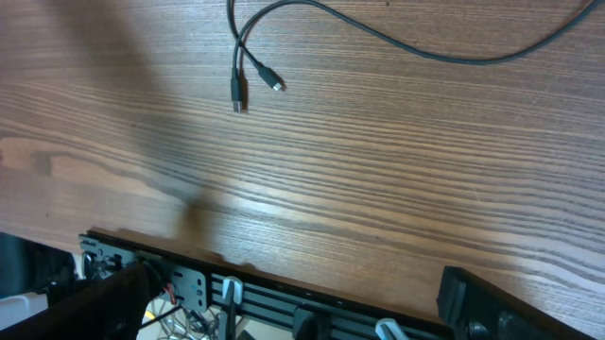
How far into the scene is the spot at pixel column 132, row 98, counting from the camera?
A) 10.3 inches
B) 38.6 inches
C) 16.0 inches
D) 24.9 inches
C)
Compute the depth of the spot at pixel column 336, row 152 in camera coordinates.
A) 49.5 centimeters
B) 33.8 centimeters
B)
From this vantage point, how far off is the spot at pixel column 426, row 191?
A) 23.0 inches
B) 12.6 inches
B)
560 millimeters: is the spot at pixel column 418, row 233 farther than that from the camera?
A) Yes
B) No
B)
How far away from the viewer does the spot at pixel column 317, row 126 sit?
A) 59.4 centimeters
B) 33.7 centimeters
B)
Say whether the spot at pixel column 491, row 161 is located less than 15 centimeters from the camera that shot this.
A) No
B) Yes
A)
